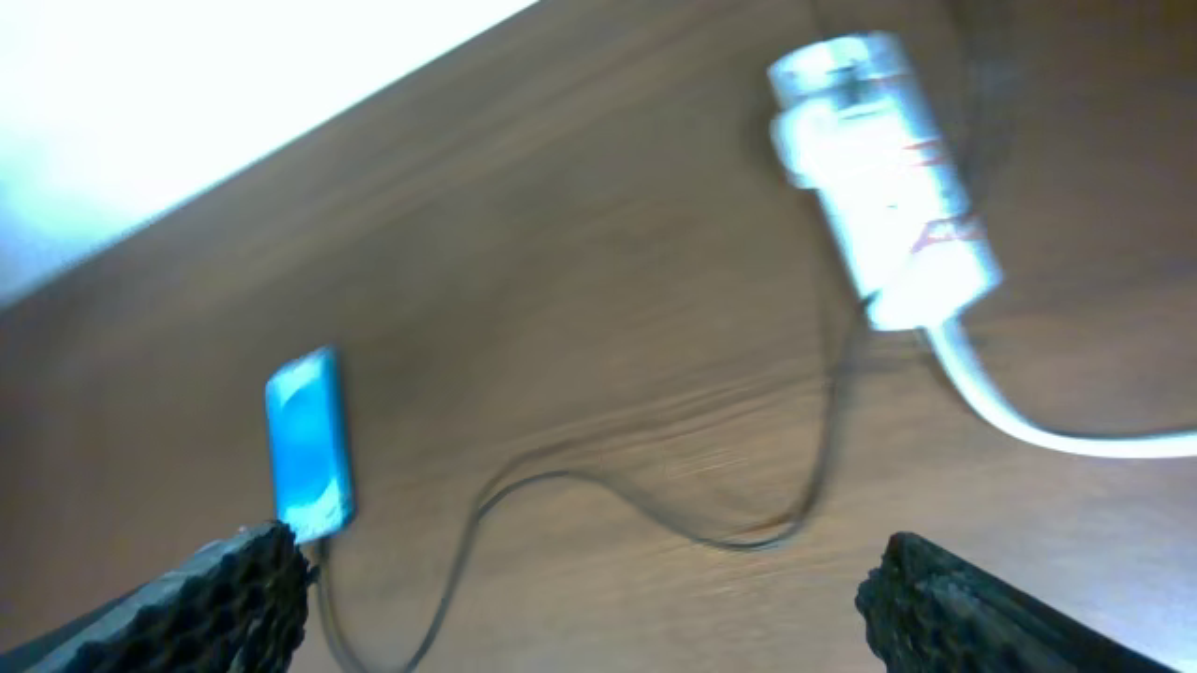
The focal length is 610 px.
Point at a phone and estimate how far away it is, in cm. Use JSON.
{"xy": [309, 455], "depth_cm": 53.0}
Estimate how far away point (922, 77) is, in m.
0.419
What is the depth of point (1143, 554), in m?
0.320
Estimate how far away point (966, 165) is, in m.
0.396
